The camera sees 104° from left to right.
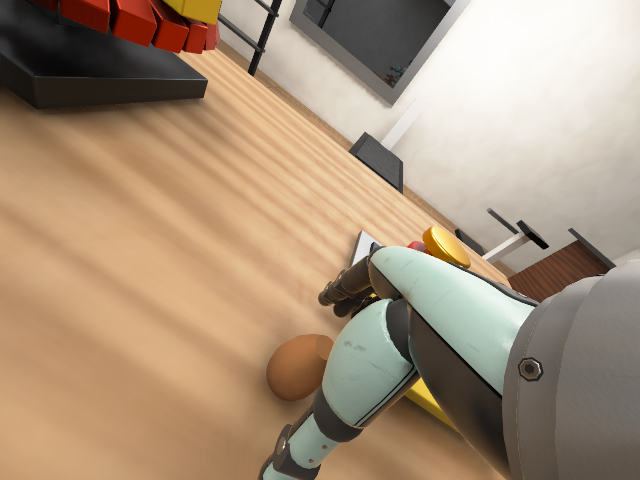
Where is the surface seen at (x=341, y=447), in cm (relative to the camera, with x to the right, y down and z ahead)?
(1.5, 14.9, 17.9)

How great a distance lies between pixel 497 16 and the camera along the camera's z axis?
8.728ft

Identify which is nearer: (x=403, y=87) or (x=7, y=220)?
(x=7, y=220)

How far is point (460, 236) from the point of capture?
10.711 ft

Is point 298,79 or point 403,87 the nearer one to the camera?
point 403,87

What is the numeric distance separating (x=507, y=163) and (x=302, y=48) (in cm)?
313.0

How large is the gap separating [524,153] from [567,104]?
601 mm

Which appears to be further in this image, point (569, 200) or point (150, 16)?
point (569, 200)

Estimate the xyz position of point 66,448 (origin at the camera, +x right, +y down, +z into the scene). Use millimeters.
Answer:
(-117, 96, 115)

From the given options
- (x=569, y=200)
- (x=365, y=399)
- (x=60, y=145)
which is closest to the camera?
(x=365, y=399)

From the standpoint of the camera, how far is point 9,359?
12.2cm

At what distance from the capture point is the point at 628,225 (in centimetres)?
329.9

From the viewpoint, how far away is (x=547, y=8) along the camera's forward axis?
8.320ft

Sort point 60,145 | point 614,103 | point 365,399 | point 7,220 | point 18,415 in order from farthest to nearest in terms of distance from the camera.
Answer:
1. point 614,103
2. point 60,145
3. point 7,220
4. point 18,415
5. point 365,399

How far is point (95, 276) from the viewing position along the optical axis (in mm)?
164

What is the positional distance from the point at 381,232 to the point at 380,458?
31.8 centimetres

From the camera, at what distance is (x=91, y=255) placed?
0.561ft

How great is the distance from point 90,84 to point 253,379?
1.013 feet

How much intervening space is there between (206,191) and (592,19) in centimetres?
421.5

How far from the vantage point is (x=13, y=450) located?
0.351 ft

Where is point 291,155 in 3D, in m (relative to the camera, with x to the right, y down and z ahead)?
(-0.051, -0.152, 0.446)

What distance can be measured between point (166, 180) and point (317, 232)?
0.18 meters

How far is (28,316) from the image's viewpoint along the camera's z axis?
0.14m
